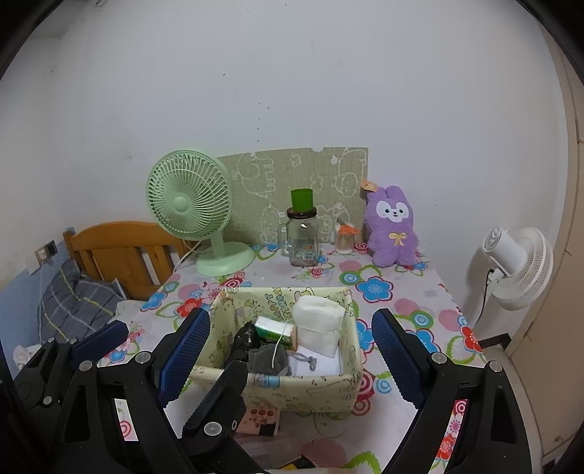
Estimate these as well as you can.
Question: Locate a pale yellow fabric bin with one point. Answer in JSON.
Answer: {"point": [303, 390]}

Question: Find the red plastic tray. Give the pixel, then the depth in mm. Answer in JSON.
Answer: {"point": null, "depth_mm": null}

